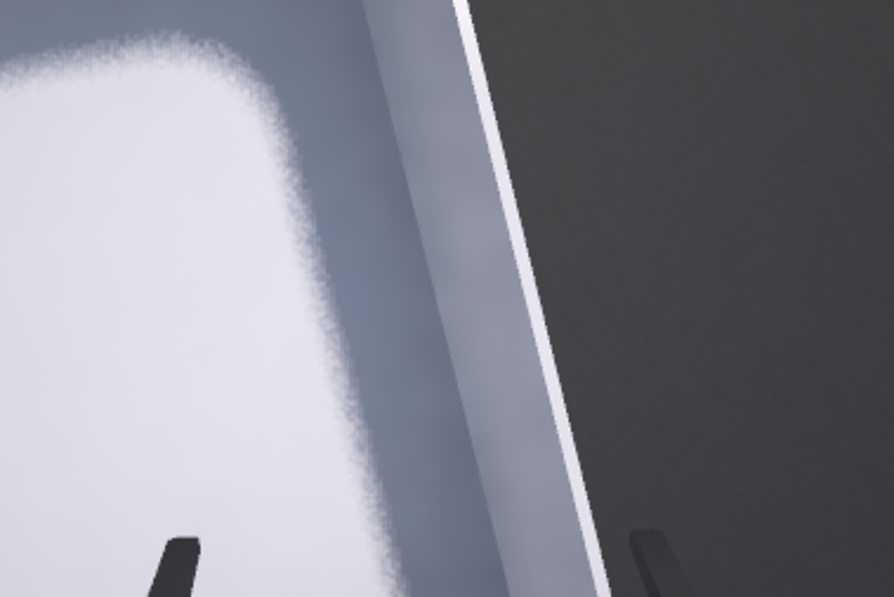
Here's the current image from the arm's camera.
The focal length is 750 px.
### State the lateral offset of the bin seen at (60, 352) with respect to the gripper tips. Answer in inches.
3.6 inches to the left

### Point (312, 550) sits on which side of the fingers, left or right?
left

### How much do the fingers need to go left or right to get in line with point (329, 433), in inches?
0.8 inches to the left

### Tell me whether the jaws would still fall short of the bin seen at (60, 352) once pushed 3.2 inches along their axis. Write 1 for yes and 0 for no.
0

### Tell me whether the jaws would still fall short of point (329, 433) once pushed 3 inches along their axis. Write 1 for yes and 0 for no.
0

